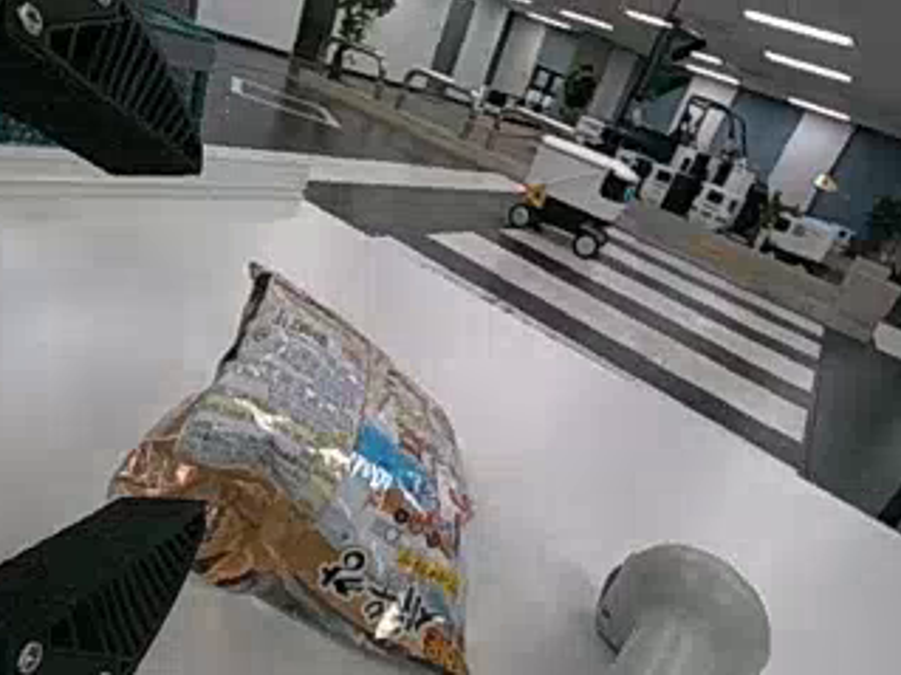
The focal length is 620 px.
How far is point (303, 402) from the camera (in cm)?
28.0
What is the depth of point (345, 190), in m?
4.001
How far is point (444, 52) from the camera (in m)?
9.964
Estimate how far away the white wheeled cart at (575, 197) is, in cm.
457.9
